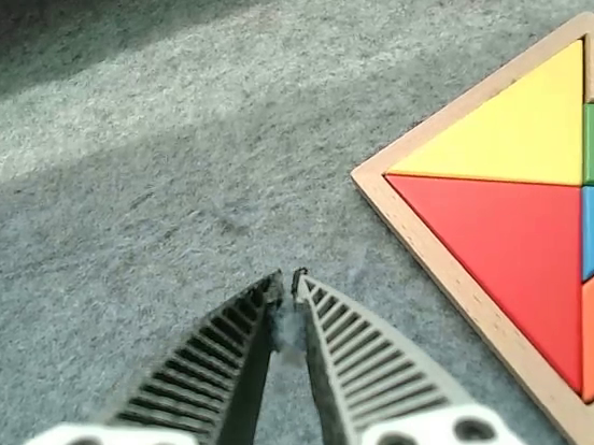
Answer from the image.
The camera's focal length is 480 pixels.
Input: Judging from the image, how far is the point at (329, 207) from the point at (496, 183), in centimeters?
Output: 6.4 cm
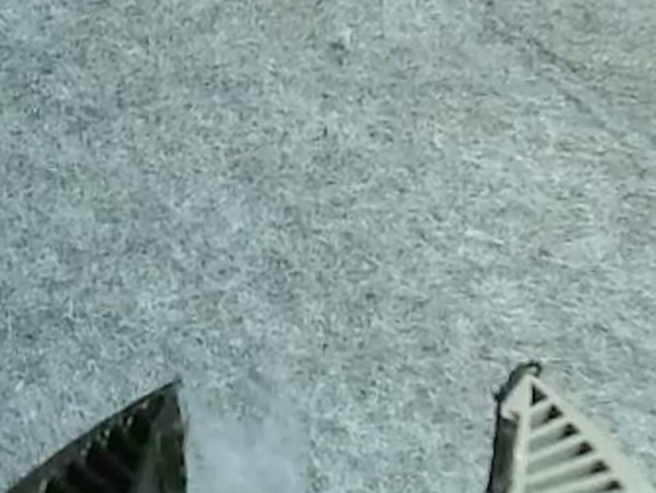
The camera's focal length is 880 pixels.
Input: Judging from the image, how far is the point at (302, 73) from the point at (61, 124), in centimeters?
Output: 6.2 cm
